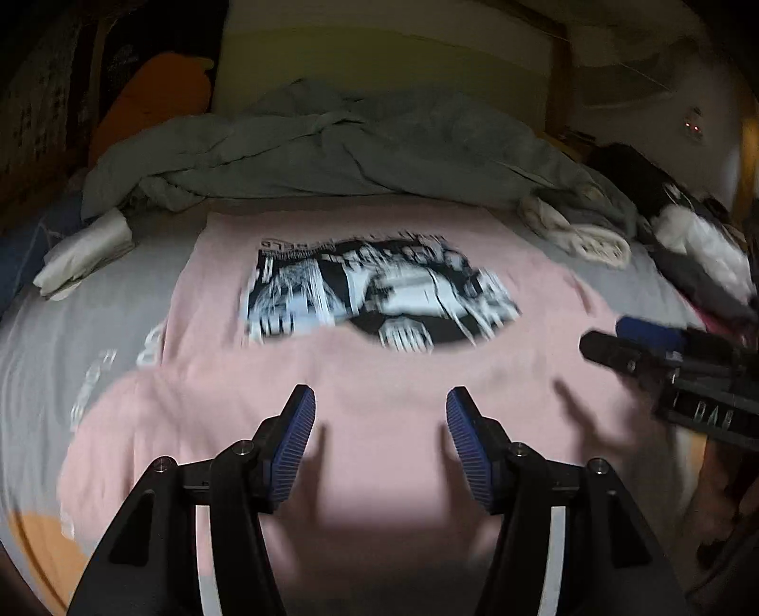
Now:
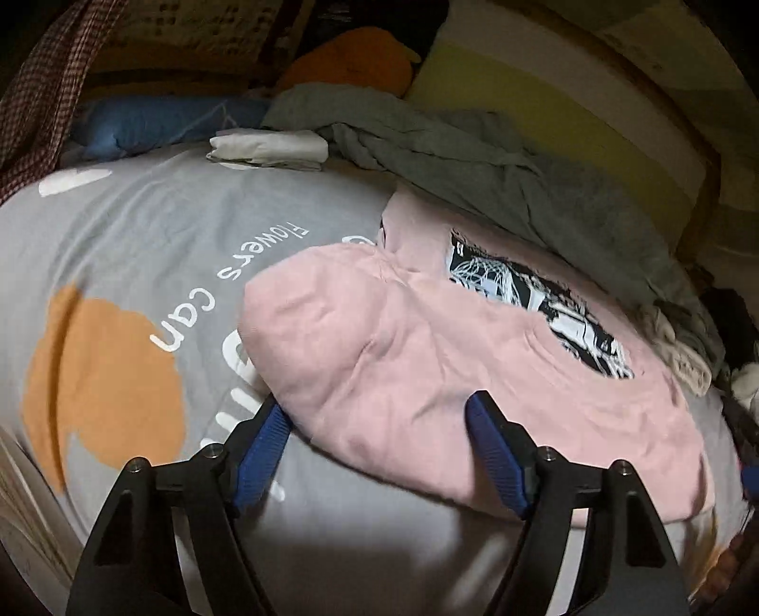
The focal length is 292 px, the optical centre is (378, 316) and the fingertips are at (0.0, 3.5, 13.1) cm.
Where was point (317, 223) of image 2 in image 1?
[125, 333]
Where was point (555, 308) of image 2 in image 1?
[387, 284]
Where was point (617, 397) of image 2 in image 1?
[493, 359]
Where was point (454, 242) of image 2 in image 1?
[260, 264]
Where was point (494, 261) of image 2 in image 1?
[305, 263]
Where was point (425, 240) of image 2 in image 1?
[220, 290]
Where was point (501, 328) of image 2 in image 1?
[294, 371]
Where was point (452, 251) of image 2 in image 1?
[254, 281]
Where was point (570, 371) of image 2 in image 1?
[407, 371]
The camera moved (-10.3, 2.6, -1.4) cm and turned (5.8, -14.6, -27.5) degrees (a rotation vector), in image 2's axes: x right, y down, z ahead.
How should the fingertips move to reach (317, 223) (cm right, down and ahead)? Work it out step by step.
Same point in image 1: (125, 333)
Lens distortion: too large to triangulate
Estimated depth ≈ 24.5 cm
Right of the camera ≈ -5.4 cm
Down from the camera ≈ -8.2 cm
From the fingertips = (right, down, depth) - fingertips = (-5.4, -8.2, 24.5) - (0.0, 3.5, 13.1) = (-5.4, -11.7, 11.4) cm
Would closing now pinch that exact spot? no
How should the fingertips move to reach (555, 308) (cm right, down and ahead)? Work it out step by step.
Same point in image 1: (387, 284)
Lens distortion: too large to triangulate
Estimated depth ≈ 27.4 cm
Right of the camera ≈ 19.2 cm
Down from the camera ≈ -0.9 cm
From the fingertips = (right, down, depth) - fingertips = (19.2, -0.9, 27.4) - (0.0, 3.5, 13.1) = (19.2, -4.4, 14.3) cm
Would closing now pinch that exact spot? no
